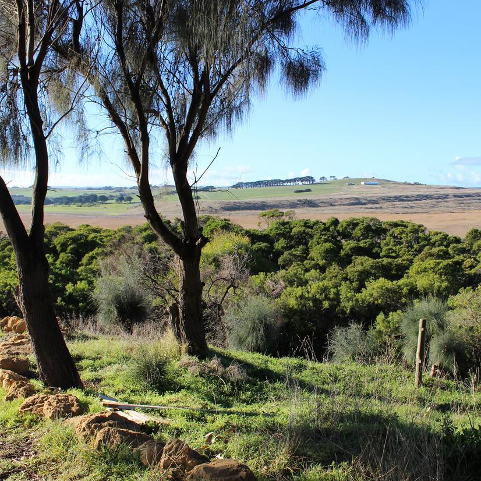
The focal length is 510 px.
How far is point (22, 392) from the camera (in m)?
5.06
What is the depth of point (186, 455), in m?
3.48
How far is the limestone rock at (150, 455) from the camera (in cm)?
363.1
